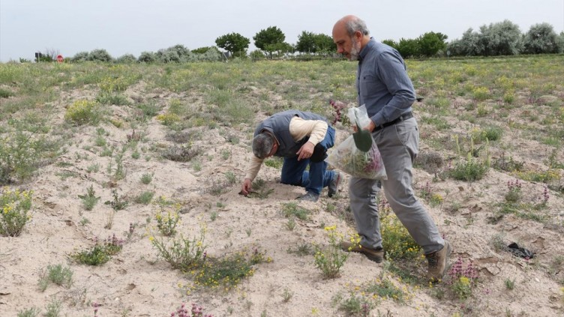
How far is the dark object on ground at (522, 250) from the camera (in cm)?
494.5
